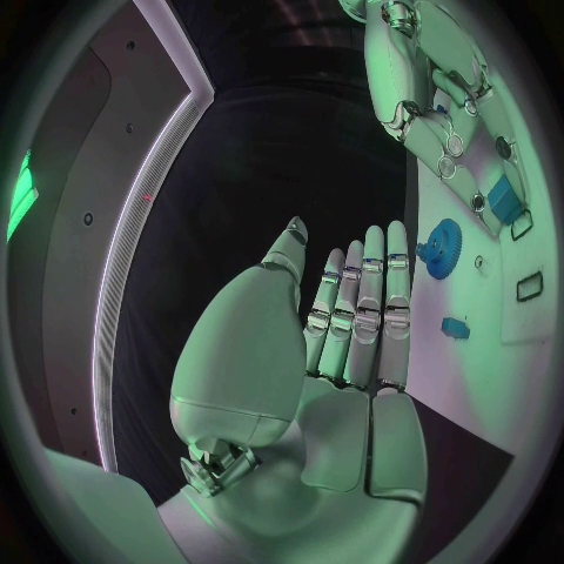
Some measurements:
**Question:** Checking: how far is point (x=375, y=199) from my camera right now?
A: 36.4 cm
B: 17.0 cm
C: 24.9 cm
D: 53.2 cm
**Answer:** D

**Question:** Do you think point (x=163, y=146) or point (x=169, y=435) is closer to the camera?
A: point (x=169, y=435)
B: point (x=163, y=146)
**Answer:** A

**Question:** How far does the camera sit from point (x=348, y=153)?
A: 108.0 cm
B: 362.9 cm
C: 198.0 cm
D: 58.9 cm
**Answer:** D

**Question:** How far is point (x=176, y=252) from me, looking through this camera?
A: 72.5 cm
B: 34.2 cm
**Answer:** A

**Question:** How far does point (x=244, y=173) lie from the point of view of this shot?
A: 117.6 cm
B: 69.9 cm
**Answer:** B

